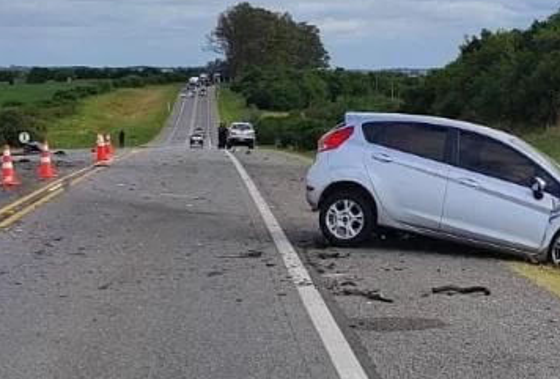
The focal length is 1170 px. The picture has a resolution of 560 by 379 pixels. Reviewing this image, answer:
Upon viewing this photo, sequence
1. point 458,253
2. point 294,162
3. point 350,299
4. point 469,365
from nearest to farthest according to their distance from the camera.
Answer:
point 469,365
point 350,299
point 458,253
point 294,162

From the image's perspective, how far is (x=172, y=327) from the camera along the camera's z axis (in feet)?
31.3

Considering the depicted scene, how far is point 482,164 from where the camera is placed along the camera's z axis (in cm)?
1390

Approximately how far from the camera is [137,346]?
346 inches

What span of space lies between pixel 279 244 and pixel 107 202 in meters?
7.69

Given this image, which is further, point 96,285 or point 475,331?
point 96,285

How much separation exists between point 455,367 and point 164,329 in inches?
101

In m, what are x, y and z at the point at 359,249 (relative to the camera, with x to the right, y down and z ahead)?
(1.00, 0.75, 14.69)

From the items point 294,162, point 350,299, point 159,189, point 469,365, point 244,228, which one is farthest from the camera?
point 294,162

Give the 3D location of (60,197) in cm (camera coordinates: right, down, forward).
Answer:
(-429, 15, 2313)

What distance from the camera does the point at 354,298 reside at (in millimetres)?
11005

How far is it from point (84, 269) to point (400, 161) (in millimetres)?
4017

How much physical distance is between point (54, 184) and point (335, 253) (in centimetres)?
1400

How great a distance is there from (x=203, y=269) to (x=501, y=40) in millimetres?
51559

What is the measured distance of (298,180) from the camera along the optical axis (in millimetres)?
30278

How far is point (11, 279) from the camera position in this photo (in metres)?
12.3

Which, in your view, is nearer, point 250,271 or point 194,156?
point 250,271

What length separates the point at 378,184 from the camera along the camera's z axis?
47.2 feet

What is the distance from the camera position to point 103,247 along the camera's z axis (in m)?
15.1

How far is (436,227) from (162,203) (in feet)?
29.2

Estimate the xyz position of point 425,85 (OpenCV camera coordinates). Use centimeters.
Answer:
(886, -632, 7092)

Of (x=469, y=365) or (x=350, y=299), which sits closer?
(x=469, y=365)

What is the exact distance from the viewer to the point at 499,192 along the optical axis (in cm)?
1361
